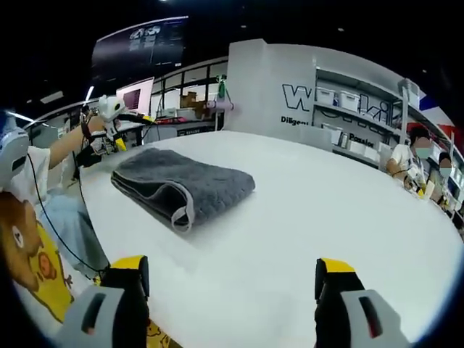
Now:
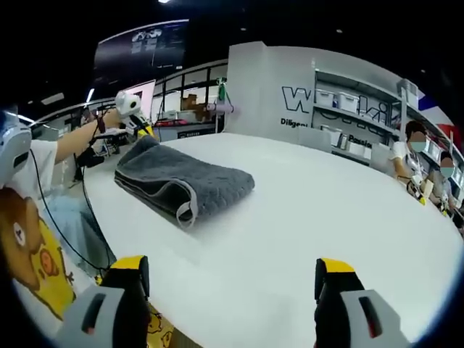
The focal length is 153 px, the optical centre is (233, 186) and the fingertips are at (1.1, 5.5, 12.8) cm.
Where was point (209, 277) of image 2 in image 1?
[206, 284]
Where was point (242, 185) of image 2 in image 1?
[242, 186]
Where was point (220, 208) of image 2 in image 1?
[218, 212]
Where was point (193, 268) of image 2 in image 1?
[190, 274]
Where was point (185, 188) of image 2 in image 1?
[180, 191]
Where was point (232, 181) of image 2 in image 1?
[231, 183]
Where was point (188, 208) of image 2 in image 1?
[184, 213]
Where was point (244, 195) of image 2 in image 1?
[244, 197]
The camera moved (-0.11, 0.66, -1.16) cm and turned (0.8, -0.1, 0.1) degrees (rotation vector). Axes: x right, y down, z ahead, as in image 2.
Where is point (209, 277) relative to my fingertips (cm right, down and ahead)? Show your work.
In image 1: (206, 284)
Lens distortion: too large to triangulate
Depth ≈ 14.7 cm
Right of the camera ≈ -2.7 cm
Down from the camera ≈ 10.1 cm
Offset = (right, down, depth) - fingertips = (-2.7, 10.1, 14.7) - (1.1, 5.5, 12.8) = (-3.8, 4.6, 1.9) cm
Between the fingers? no
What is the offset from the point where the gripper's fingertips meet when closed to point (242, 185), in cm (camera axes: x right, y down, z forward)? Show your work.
In image 1: (242, 186)
Lens distortion: small
With the camera's turn undone = (242, 186) rotated by (-0.8, 0.1, -0.1) degrees = (242, 188)
Disparity in y = 188 - 185 = 3 px, too small to triangulate
Depth ≈ 28.9 cm
Right of the camera = (x - centre x) · depth / focal length = (242 - 233) · 28.9 / 153 = 1.7 cm
Down from the camera = (y - centre y) · depth / focal length = (185 - 186) · 28.9 / 153 = -0.2 cm
Offset = (right, down, depth) - fingertips = (1.7, -0.2, 28.9) - (1.1, 5.5, 12.8) = (0.6, -5.7, 16.1) cm
Between the fingers? no
